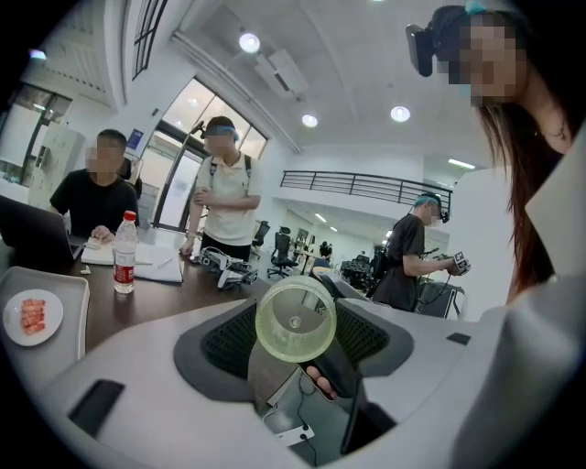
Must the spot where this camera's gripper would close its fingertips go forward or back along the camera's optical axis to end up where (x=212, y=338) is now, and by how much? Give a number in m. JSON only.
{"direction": "back", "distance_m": 0.063}

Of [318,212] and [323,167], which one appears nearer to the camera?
[323,167]

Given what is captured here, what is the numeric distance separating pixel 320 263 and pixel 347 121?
14.653 ft

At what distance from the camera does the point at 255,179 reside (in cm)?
81.2

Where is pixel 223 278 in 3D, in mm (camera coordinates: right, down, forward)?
(-274, 181, 488)

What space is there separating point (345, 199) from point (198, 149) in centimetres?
455.1

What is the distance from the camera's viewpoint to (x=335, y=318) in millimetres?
81

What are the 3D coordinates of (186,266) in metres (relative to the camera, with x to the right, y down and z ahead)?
(-0.503, 0.158, 0.540)

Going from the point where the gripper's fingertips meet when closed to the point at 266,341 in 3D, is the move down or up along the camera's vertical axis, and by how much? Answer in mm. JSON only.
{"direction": "down", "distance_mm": 22}

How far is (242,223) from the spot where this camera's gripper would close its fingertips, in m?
0.87

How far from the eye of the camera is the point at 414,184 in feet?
10.25

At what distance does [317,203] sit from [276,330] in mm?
4744

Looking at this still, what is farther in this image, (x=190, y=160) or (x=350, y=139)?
(x=350, y=139)

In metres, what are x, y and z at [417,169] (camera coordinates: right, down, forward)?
(3.640, -1.883, 3.092)

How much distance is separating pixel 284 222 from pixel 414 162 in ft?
17.41

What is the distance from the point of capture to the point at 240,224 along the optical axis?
2.917 ft

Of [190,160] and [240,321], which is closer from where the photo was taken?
[240,321]

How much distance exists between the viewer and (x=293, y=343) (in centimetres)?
8.6

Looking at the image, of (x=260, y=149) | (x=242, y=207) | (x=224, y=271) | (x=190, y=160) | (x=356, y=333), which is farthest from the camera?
(x=260, y=149)

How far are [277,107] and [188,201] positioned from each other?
4145mm

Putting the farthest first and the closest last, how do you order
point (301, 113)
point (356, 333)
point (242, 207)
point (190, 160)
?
point (301, 113) > point (190, 160) > point (242, 207) > point (356, 333)

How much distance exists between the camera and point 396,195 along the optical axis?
11.120 feet

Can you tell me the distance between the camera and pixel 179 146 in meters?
2.54

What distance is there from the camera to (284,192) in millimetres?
5376

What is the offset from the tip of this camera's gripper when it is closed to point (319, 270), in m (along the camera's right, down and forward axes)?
(0.268, 0.377, 1.391)

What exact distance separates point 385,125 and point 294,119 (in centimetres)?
306.3

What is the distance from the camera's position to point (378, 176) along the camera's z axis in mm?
3673
